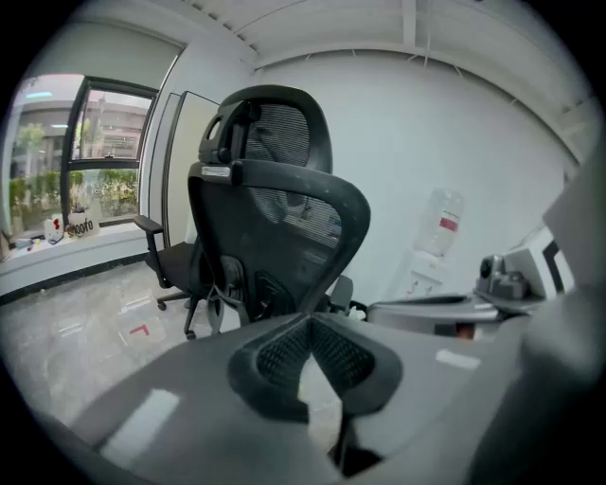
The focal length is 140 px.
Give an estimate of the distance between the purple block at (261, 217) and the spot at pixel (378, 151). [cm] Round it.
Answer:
No purple block in view
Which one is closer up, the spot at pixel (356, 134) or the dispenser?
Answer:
The dispenser
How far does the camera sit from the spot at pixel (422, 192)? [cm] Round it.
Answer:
About 74 cm
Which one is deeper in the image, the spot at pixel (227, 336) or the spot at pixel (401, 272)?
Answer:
The spot at pixel (401, 272)
